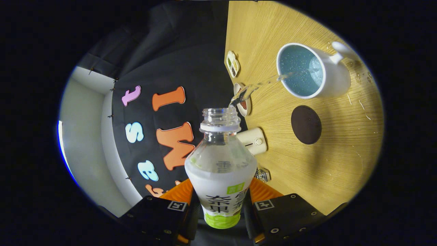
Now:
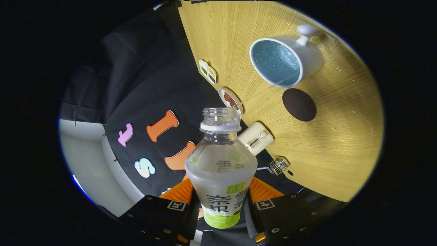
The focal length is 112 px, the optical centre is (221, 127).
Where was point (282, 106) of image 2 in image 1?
[288, 121]
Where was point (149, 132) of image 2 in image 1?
[153, 100]
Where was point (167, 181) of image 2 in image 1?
[150, 153]
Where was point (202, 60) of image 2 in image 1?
[232, 52]
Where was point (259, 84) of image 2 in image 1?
[276, 92]
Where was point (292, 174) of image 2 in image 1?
hidden
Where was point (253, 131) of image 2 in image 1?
[250, 135]
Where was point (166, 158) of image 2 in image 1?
[158, 130]
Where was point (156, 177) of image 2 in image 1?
[140, 145]
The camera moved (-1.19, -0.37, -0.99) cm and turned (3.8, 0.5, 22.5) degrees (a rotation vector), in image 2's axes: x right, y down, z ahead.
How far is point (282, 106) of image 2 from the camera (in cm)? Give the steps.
Same point in image 1: (288, 121)
Lens distortion: too large to triangulate
Depth by eye ≈ 27.1 cm
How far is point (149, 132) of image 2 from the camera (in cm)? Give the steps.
Same point in image 1: (153, 100)
Lens distortion: too large to triangulate
Depth by eye ≈ 78.8 cm
